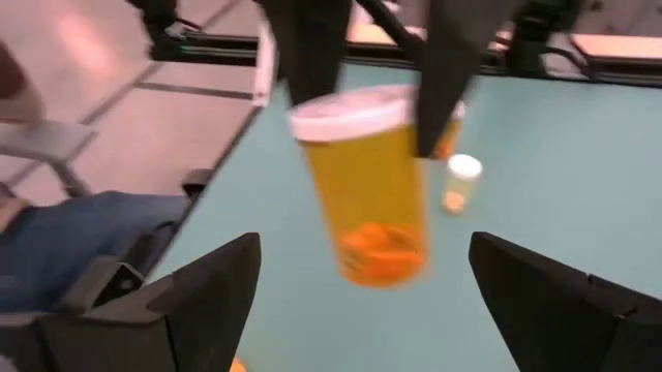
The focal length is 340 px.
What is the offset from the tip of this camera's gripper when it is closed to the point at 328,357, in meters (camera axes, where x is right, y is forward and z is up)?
(-0.014, 0.152, -0.115)

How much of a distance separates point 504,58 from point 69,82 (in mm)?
2863

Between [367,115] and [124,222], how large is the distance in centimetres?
63.9

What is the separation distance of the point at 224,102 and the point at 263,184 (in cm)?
180.4

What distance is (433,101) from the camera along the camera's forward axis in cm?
9.5

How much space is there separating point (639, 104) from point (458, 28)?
501mm

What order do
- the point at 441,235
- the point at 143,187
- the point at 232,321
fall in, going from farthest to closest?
1. the point at 143,187
2. the point at 441,235
3. the point at 232,321

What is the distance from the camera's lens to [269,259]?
321mm

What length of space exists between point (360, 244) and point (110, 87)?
2729mm

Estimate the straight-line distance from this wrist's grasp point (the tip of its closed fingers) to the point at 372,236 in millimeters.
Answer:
4

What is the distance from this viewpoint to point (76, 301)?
253 millimetres

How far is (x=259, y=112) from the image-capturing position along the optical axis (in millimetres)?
481

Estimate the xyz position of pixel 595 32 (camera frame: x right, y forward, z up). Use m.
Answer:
(1.780, 2.242, 1.051)

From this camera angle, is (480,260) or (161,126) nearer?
(480,260)

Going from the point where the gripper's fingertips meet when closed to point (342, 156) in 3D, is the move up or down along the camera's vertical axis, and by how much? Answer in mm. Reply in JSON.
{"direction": "up", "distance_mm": 28}

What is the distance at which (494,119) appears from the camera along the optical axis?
430 mm

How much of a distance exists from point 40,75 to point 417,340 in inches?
126.64

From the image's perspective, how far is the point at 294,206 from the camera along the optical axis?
0.362 metres

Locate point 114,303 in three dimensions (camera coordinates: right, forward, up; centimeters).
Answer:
(-4.1, 6.2, -2.2)

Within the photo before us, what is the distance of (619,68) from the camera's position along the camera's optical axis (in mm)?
469

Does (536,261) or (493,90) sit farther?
(493,90)

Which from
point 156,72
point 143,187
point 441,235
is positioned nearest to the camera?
point 441,235

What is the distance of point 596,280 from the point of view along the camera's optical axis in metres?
0.070

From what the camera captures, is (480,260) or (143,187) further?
(143,187)

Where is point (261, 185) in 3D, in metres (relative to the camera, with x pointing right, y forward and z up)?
(-0.082, 0.384, 0.002)

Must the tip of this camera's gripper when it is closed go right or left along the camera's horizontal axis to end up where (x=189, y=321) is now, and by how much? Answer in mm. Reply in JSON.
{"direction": "left", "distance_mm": 38}

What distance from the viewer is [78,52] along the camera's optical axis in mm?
2652
